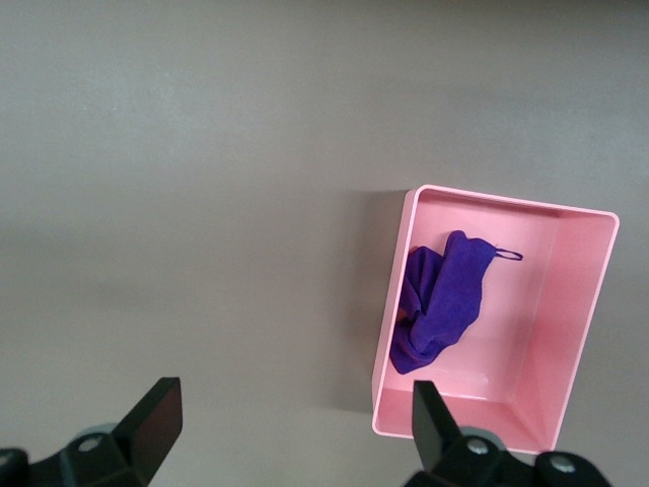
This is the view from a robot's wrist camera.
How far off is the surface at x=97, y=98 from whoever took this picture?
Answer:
about 20.4 inches
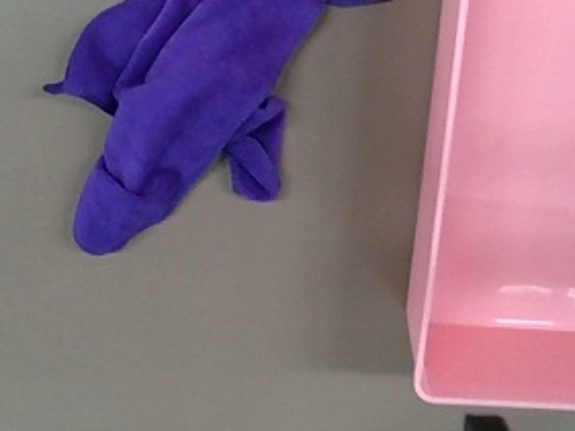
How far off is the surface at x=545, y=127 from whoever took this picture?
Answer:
about 22.6 inches
